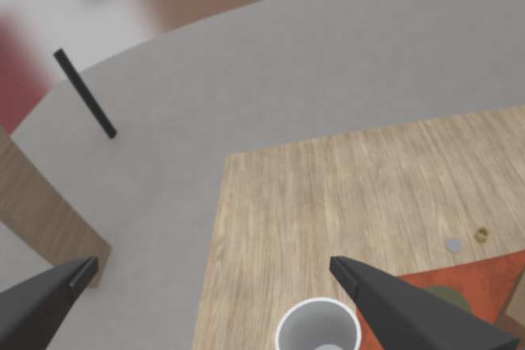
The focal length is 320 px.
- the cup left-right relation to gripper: right
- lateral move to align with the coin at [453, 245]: right by 31 centimeters
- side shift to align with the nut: right by 34 centimeters
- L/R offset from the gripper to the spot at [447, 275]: right by 28 centimeters
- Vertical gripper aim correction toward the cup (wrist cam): down
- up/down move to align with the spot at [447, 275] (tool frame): down by 11 centimeters
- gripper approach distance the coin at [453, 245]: 19 centimeters
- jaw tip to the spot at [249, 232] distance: 36 centimeters
